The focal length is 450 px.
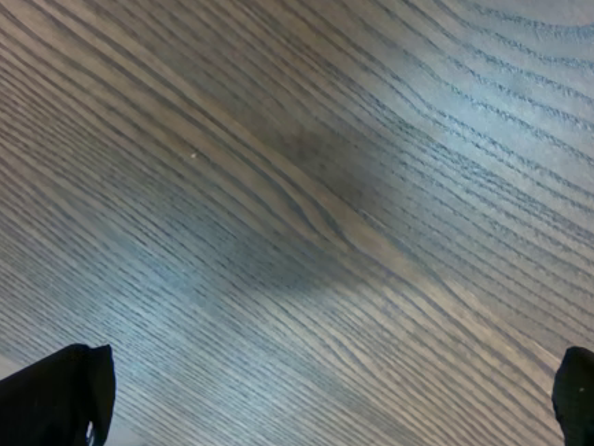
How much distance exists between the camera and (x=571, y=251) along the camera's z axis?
186 millimetres

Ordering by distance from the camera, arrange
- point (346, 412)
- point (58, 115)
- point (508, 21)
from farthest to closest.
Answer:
point (346, 412) → point (58, 115) → point (508, 21)

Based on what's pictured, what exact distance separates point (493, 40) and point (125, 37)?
14.2 cm

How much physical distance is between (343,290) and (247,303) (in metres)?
0.044

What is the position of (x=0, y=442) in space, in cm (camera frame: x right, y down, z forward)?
(-4.4, 3.3, 6.9)

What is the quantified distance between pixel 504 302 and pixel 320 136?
0.362ft

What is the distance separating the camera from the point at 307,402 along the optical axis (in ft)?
0.716

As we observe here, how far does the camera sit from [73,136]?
18.7 cm

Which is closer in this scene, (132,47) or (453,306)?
(132,47)

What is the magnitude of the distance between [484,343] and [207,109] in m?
0.161

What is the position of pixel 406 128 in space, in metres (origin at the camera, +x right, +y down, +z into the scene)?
(0.044, -0.038, 0.176)

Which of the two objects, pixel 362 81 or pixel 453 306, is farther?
pixel 453 306

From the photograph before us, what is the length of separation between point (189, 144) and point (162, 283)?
0.212ft

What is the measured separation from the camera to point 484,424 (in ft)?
0.706

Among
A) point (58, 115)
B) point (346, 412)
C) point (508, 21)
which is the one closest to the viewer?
point (508, 21)

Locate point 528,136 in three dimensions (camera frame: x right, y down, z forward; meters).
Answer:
(0.093, -0.035, 0.174)

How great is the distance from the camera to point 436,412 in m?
0.215

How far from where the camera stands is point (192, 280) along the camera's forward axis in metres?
0.203

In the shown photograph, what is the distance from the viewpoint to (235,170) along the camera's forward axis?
18.7cm

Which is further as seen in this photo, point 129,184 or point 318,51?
point 129,184

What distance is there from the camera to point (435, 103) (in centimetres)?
17.3

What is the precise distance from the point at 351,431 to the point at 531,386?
0.089 meters

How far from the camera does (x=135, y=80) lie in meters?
0.179
